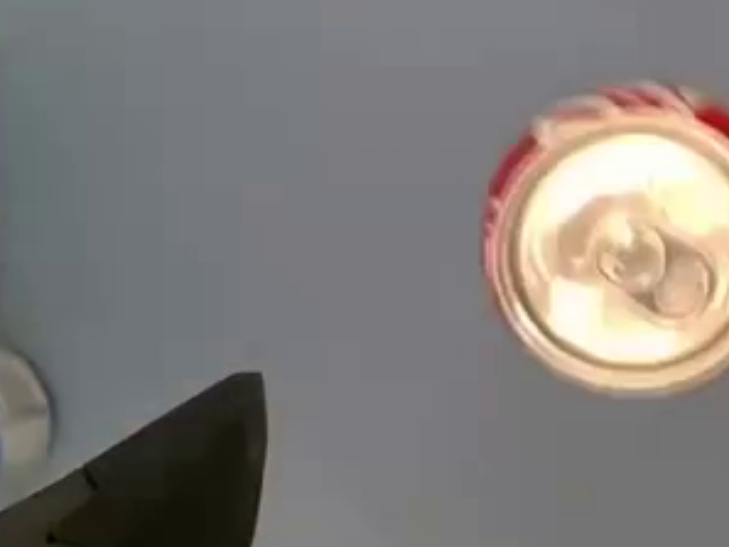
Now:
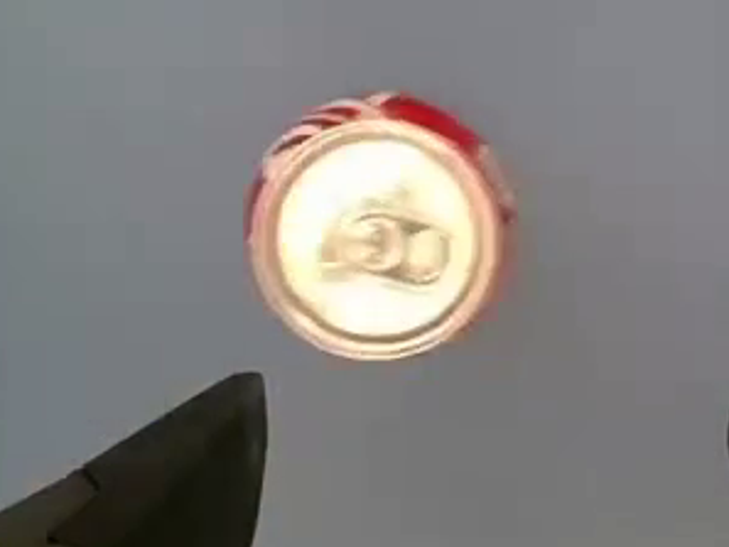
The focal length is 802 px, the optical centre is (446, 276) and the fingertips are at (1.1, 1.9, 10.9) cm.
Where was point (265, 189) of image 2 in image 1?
[532, 152]
